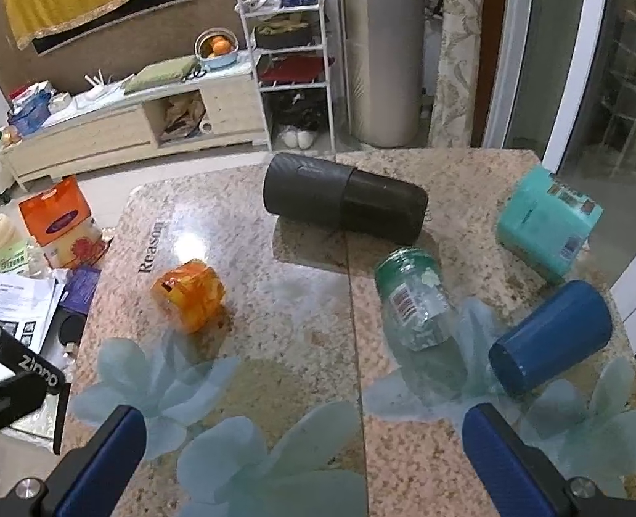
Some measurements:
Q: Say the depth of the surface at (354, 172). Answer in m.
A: I'd estimate 0.407 m.
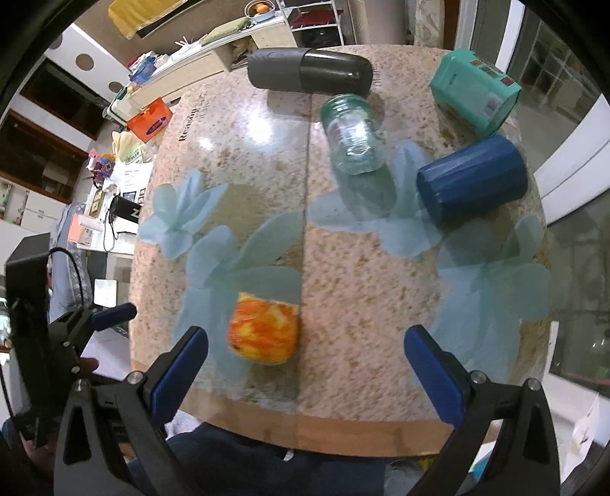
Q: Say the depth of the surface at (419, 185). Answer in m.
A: I'd estimate 0.217 m.
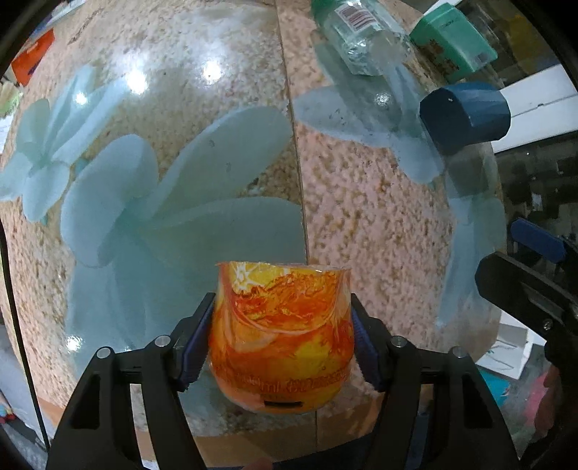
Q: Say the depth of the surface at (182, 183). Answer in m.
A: I'd estimate 0.118 m.
